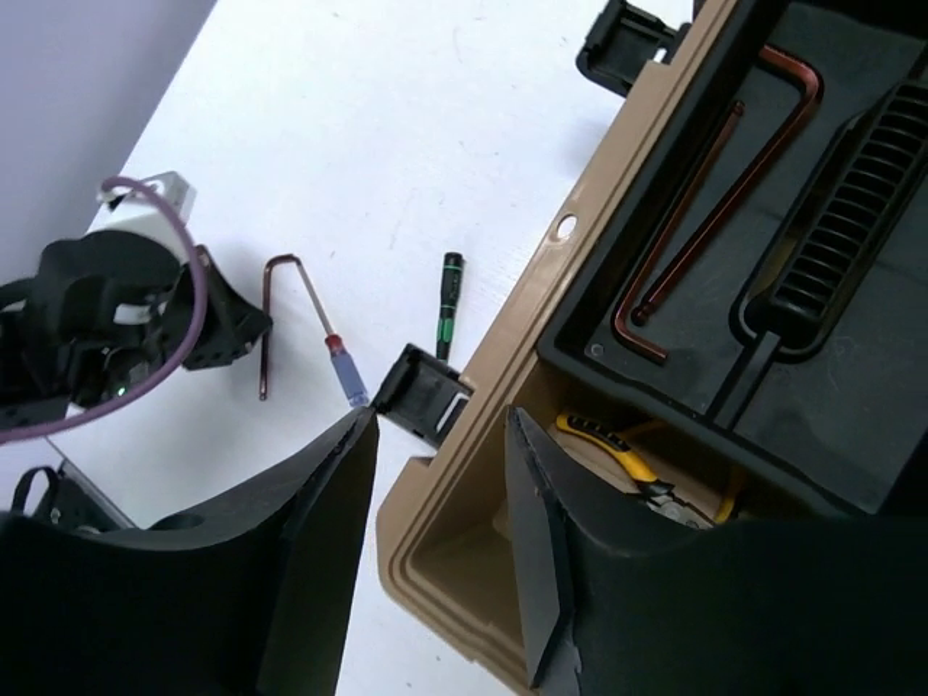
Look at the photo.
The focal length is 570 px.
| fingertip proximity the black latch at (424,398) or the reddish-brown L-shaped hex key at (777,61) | black latch |
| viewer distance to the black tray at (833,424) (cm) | 29.7 |
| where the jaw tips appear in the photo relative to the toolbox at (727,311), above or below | below |
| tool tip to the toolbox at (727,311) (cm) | 23.7 |
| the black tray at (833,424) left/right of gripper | right |
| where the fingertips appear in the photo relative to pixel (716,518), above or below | above |
